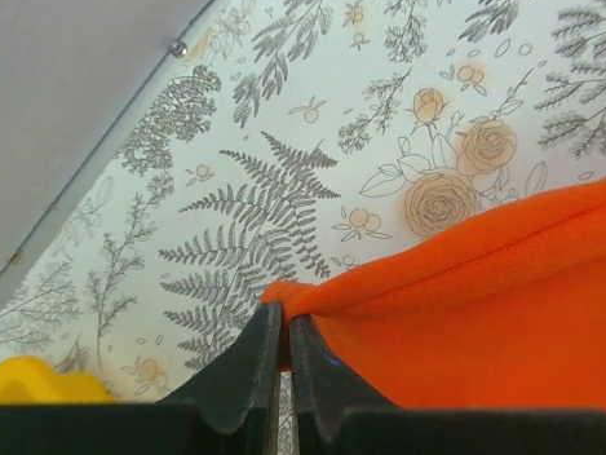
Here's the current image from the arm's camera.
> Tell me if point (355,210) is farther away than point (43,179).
No.
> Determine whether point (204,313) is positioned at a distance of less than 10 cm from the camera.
No.
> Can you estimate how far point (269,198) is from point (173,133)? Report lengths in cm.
7.6 cm.
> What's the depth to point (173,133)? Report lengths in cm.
31.8 cm.
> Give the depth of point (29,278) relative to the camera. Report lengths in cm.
32.8 cm.
